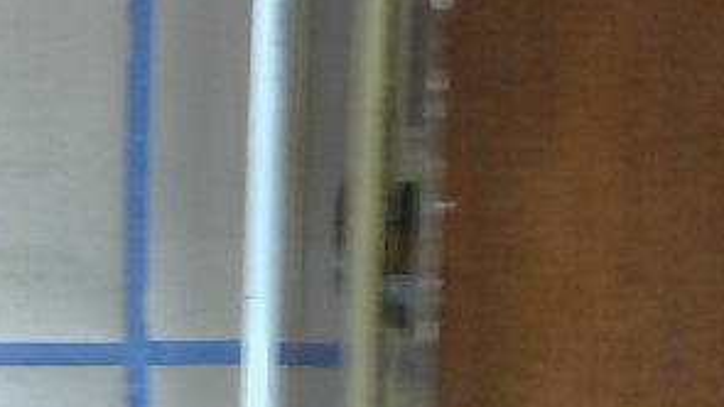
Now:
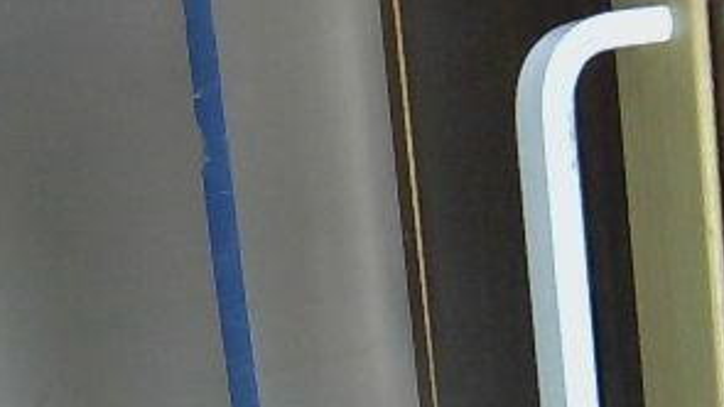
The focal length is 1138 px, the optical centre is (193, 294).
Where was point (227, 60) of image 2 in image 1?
out of view
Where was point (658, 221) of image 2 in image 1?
[355, 105]
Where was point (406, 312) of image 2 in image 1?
[288, 209]
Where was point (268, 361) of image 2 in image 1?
[162, 227]
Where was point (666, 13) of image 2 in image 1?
out of view
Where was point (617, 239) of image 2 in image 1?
[347, 124]
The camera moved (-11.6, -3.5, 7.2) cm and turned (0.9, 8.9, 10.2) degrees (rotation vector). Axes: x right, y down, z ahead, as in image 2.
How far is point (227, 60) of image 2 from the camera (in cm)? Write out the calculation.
Same point in image 1: out of view, so can't triangulate
Depth: about 38.1 cm
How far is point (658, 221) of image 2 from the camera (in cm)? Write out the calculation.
Same point in image 1: (355, 105)
Lens distortion: small
With the camera's turn undone = (355, 105) rotated by (-0.9, -8.9, -10.2) degrees = (144, 115)
Disparity in x = 144 - 658 = -514 px
Pixels from centre = 144 - 193 = -49 px
Depth = (focal length * move right - pixels from centre * move ahead) / disparity = (1138 * (-11.6) - (-49) * 7.2) / (-514) = (-13200.8 - (-352.8)) / (-514) = -12848 / (-514) = 25.0 cm
